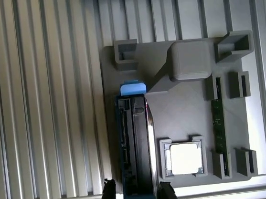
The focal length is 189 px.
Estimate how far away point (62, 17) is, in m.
0.28
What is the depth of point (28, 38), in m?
0.28
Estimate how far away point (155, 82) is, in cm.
20.5
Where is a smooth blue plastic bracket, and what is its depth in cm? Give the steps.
Location: (133, 89)
Endpoints: (119, 89), (145, 86)
Size in the image = √((145 - 119)² + (89 - 86)²) = 26 px
Real size ≈ 1.6 cm
Distance from the camera = focal length · real size / size in the image = 189 · 1.6 / 26 = 11.6 cm
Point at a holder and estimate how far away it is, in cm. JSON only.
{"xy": [180, 119], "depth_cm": 27.2}
